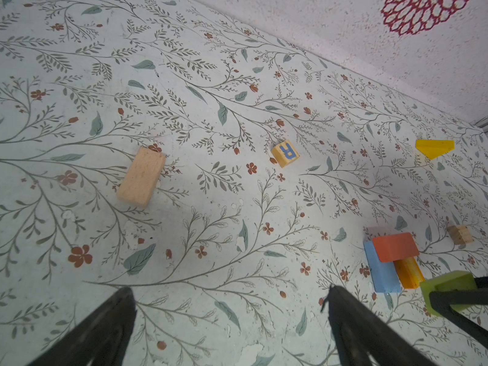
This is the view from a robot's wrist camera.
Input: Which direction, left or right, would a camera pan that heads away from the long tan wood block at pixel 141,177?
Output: right
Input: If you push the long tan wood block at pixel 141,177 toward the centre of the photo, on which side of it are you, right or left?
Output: left
